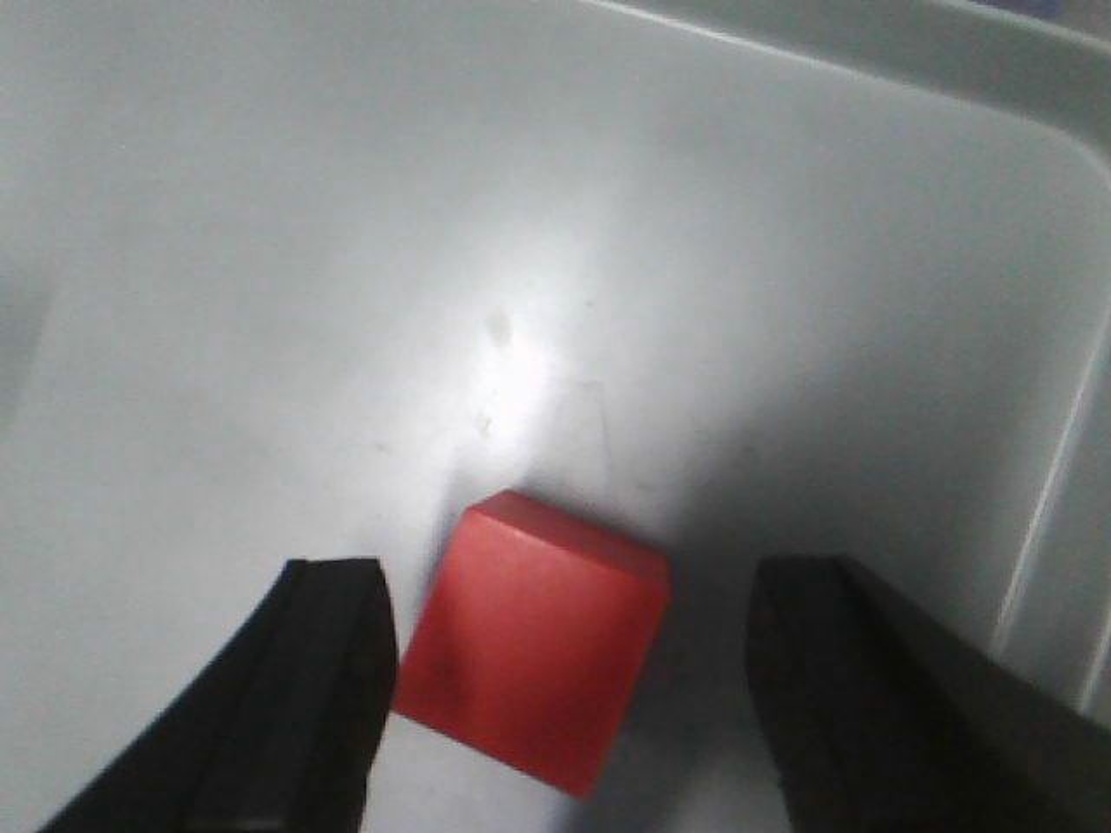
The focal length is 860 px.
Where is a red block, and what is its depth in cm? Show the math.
Pixel: (545, 606)
Endpoints: (431, 597), (633, 680)
Span in the image = sqrt((633 - 431)**2 + (680 - 597)**2) = 218 px
True span ~ 3.5 cm
Depth = focal length * true span / span in the image = 860 * 3.5 / 218 = 13.8 cm
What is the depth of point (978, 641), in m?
0.165
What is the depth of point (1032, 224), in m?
0.170
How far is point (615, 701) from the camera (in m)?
0.137
